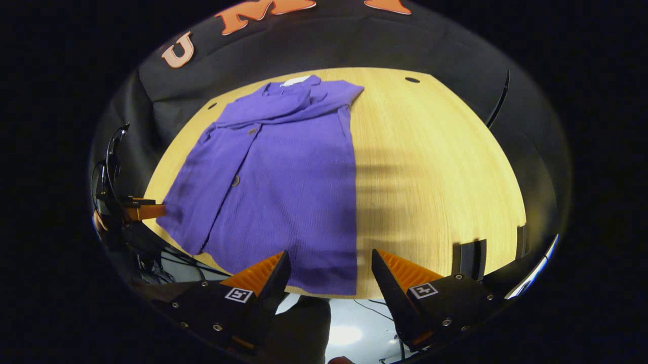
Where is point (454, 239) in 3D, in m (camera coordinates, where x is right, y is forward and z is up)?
(0.168, 0.150, -0.078)

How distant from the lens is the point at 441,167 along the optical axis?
20.4 centimetres

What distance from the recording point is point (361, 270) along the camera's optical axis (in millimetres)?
157

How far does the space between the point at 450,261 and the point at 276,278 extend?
19.9 cm

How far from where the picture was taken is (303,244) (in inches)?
6.83

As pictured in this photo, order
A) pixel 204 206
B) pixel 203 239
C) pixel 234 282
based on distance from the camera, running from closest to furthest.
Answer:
pixel 234 282
pixel 203 239
pixel 204 206

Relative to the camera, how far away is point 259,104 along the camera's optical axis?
0.345 metres

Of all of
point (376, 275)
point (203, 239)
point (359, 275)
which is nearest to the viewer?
point (376, 275)

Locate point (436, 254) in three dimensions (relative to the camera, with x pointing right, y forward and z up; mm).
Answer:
(136, 148, -93)

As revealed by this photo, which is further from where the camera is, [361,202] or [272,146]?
[272,146]

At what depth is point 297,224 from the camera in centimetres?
18.7

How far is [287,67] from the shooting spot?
1.613 ft

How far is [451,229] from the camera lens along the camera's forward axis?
15.7 cm

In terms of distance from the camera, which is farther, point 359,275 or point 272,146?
point 272,146

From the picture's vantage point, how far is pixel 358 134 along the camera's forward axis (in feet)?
0.854

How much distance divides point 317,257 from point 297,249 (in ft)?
0.081

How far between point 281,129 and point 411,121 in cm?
25.7

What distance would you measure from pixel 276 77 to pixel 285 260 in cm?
76.8

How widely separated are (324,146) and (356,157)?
5.2 centimetres

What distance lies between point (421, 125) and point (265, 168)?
0.297 meters

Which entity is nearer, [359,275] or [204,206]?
[359,275]

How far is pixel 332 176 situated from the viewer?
0.217 metres

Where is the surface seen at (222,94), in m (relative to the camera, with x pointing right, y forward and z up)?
(-0.540, 0.596, 0.554)
